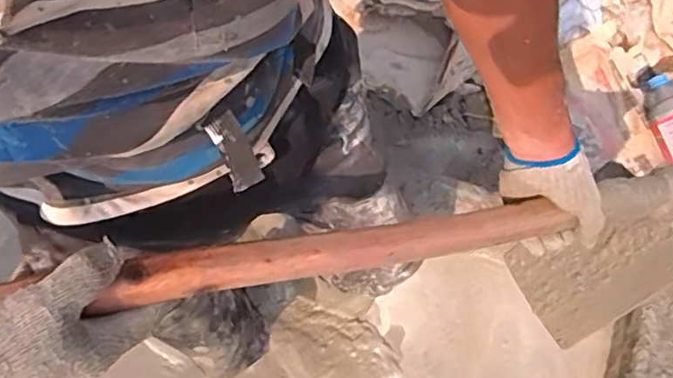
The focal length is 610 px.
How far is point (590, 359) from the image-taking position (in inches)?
42.89

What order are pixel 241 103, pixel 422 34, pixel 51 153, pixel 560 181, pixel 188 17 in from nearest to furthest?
pixel 188 17 → pixel 51 153 → pixel 241 103 → pixel 560 181 → pixel 422 34

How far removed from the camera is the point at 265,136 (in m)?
0.571

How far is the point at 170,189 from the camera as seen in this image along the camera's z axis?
1.786 ft

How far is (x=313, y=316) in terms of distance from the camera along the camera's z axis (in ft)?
3.829

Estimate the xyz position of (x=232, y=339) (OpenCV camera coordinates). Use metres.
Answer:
(-0.132, 0.195, 0.790)

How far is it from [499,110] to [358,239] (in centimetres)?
16.8

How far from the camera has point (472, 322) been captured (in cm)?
111.9

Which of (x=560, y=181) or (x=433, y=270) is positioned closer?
(x=560, y=181)

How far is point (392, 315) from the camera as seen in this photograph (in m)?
1.138

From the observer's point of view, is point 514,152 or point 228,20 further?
point 514,152

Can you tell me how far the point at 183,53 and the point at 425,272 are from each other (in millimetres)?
924

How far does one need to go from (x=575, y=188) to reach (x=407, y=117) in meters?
0.991

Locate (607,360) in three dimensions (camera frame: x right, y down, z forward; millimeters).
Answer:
(495, 312, 1070)

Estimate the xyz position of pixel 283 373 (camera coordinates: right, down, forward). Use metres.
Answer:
(-0.094, 0.337, 1.112)

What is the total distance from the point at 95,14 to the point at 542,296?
2.379ft

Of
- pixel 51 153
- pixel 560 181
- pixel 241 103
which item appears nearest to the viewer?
pixel 51 153

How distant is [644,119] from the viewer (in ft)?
4.543

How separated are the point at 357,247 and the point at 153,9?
291mm

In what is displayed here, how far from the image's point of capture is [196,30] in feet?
0.956

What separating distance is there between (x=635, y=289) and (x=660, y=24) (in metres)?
1.072

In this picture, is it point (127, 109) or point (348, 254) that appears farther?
point (348, 254)

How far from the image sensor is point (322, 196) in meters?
0.683
